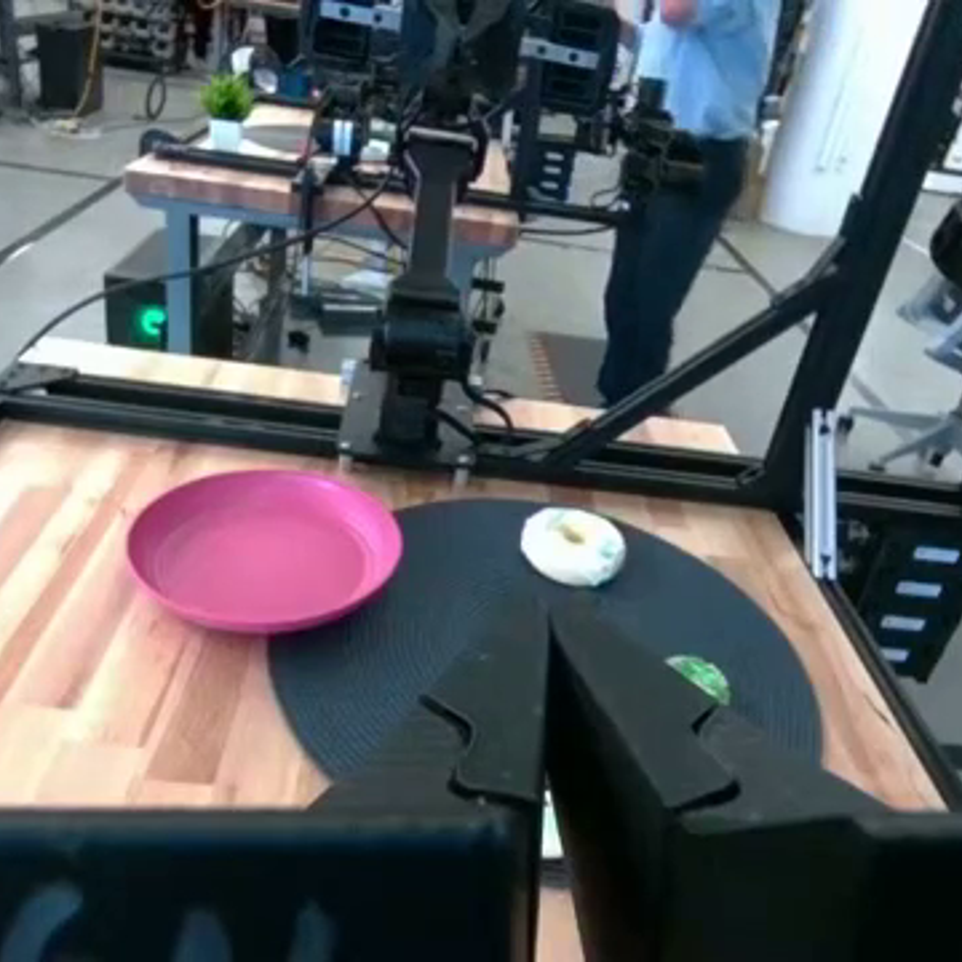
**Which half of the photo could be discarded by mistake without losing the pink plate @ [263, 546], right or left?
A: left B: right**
B: right

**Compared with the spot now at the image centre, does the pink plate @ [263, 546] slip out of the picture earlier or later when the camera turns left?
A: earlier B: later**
B: later

